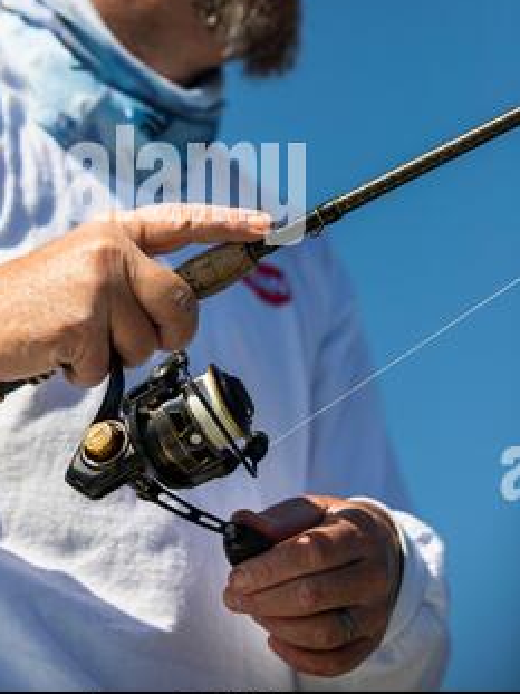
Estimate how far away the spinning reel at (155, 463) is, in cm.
204.7
